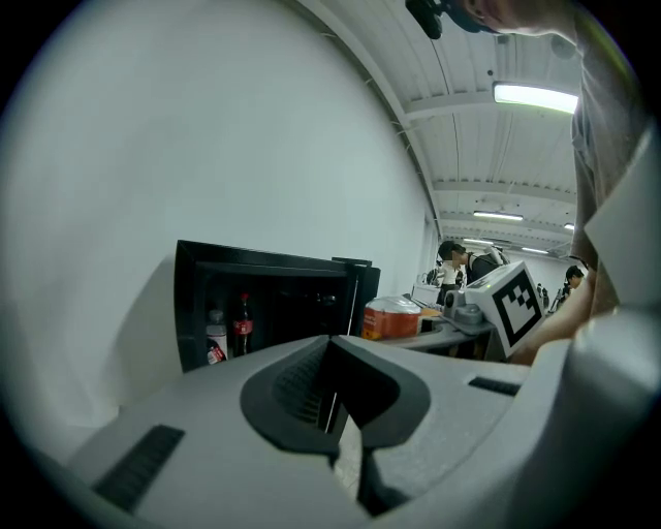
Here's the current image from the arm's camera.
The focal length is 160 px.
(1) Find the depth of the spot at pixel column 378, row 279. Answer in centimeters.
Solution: It's about 39.3 cm away.
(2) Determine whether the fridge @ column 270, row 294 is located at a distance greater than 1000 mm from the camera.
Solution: no
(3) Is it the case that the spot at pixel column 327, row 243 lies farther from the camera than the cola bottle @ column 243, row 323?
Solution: yes
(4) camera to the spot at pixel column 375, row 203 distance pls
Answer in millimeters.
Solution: The depth is 1314 mm.
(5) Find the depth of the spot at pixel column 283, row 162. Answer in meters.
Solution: About 0.628 m from the camera.
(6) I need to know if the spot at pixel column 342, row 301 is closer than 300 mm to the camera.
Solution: no
